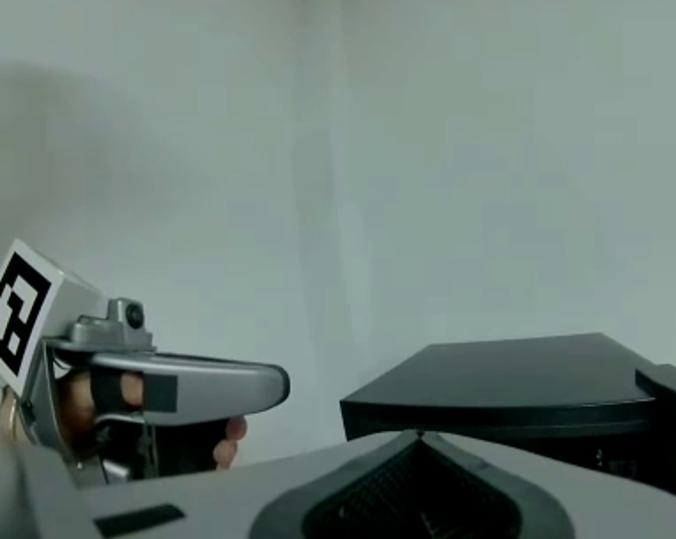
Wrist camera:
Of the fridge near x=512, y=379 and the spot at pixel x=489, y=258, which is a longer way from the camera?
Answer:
The spot at pixel x=489, y=258 is further away.
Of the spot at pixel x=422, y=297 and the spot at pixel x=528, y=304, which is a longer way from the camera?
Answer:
The spot at pixel x=422, y=297 is further away.
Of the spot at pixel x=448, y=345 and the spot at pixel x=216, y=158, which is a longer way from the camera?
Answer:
The spot at pixel x=216, y=158 is further away.
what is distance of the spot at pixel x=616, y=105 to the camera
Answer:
About 33.0cm from the camera.
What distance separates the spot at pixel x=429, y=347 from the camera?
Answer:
54.2cm or so.
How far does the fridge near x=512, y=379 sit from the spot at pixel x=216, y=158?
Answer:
Roughly 71.7cm.
